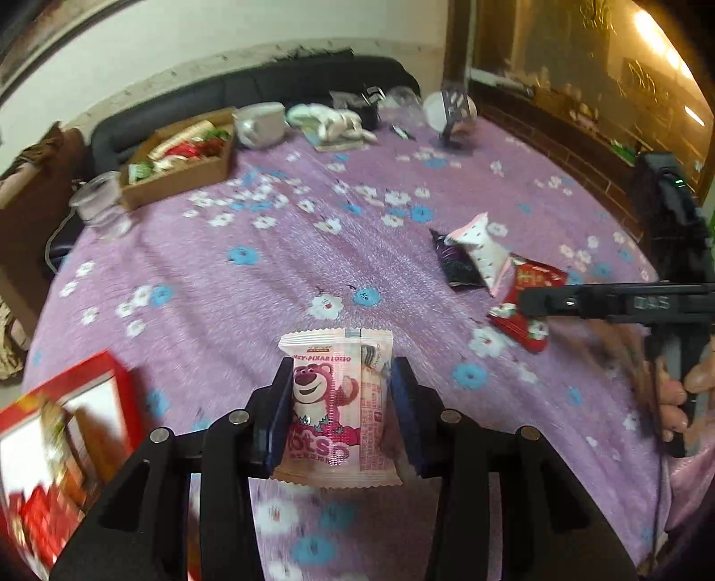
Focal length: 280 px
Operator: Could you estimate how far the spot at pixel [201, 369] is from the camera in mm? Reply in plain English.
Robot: The spot at pixel [201, 369] sits about 165 mm away.
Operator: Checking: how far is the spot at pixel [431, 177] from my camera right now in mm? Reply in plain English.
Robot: I'd say 327 mm.
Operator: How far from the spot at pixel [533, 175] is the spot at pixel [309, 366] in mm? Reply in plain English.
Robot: ~476 mm
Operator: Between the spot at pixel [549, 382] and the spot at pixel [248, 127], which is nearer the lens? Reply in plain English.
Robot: the spot at pixel [549, 382]
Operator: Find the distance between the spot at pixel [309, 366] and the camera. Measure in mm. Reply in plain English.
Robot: Somewhere near 108 mm.
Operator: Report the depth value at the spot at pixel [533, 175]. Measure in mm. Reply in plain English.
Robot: 355 mm, roughly.
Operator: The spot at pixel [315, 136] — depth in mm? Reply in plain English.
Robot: Its depth is about 394 mm.
